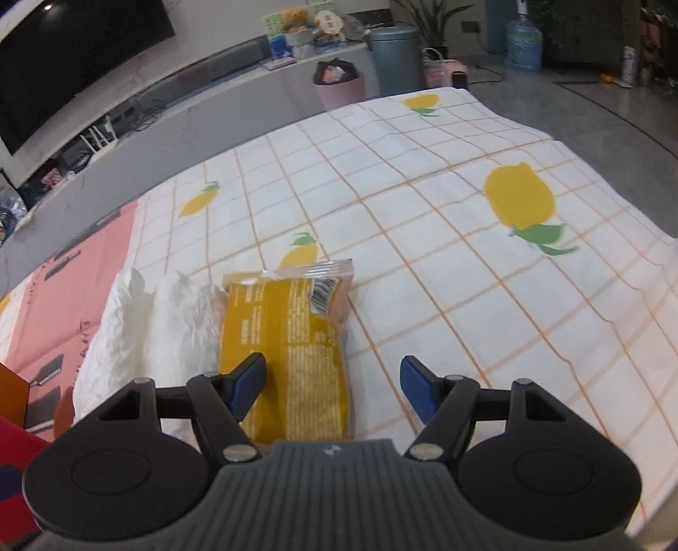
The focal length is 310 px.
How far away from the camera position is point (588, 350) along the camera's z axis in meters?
0.14

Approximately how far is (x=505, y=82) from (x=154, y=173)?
6.628ft

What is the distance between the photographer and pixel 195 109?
1.21 meters

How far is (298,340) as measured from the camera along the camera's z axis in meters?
0.16

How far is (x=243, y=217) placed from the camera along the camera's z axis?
29.4 centimetres

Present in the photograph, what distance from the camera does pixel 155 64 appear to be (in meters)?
1.13

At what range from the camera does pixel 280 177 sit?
325 mm

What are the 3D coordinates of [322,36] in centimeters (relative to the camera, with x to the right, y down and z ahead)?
(-5.5, -124.9, 123.8)

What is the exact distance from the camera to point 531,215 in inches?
8.58

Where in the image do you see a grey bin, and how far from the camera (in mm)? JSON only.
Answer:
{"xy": [393, 59], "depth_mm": 1127}

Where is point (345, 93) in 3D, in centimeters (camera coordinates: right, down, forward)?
(4.5, -74.0, 106.4)

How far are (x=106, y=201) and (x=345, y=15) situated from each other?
63.02 inches

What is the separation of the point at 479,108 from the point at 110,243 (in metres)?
0.53

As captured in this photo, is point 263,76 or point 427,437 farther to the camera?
point 263,76

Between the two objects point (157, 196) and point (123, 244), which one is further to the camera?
point (157, 196)

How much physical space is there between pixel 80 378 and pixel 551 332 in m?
0.29

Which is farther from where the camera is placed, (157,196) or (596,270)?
(157,196)

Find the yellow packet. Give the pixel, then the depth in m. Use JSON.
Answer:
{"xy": [288, 356], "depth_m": 0.156}

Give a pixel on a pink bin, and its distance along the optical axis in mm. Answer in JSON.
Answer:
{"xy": [339, 86], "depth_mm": 1036}

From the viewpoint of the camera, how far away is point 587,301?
162 millimetres

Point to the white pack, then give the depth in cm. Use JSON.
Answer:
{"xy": [161, 326], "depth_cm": 16.3}
